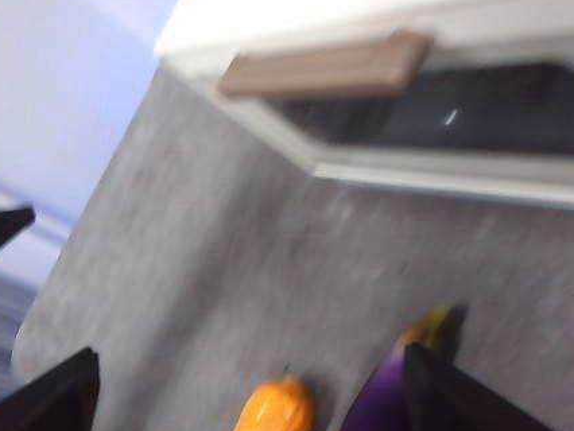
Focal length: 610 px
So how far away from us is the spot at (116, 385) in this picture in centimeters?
~61.2 centimeters
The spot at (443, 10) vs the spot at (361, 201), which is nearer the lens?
The spot at (443, 10)
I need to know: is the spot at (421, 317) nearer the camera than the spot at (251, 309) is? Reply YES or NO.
YES
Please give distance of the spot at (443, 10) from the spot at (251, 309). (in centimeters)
~34.6 centimeters
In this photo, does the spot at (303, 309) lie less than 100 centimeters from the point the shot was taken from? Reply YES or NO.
YES
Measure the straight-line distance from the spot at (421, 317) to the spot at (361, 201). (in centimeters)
~12.2 centimeters
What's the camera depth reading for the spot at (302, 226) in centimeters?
~53.1 centimeters
